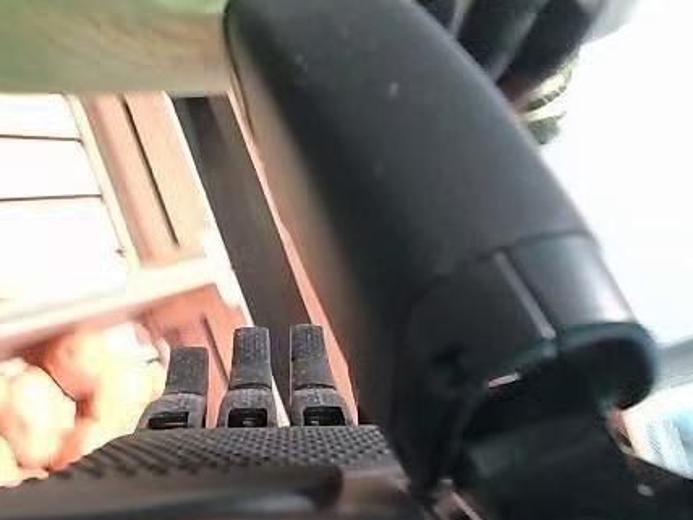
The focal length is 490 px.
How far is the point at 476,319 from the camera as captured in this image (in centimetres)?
5.4

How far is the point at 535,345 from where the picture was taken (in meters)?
0.05

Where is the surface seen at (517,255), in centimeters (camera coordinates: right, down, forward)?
(1.9, 0.0, 5.6)

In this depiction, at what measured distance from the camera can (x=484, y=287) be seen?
0.181ft

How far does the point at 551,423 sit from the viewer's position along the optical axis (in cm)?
5.9

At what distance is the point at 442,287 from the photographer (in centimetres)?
5.6

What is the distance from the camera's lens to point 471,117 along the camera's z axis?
0.221ft

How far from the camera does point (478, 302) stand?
55 millimetres

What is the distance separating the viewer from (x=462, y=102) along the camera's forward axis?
6.9 cm
